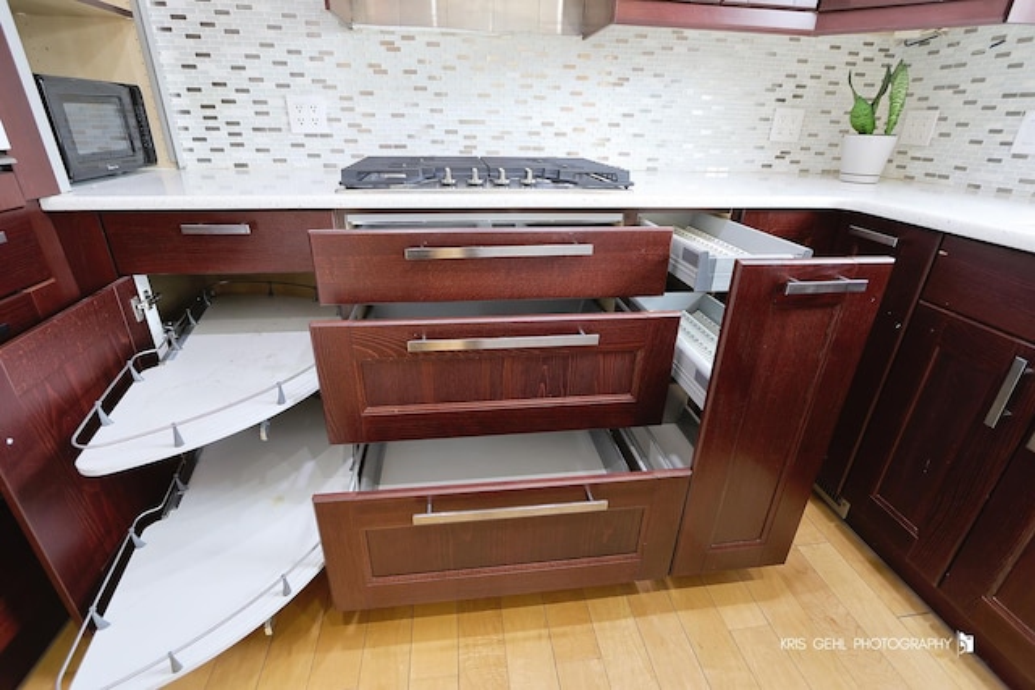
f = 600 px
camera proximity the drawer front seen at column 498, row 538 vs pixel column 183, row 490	The drawer front seen at column 498, row 538.
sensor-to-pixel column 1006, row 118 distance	1.73 m.
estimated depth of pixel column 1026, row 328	1.24 m.
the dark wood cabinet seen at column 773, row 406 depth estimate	1.27 m.
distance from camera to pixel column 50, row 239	1.36 m.
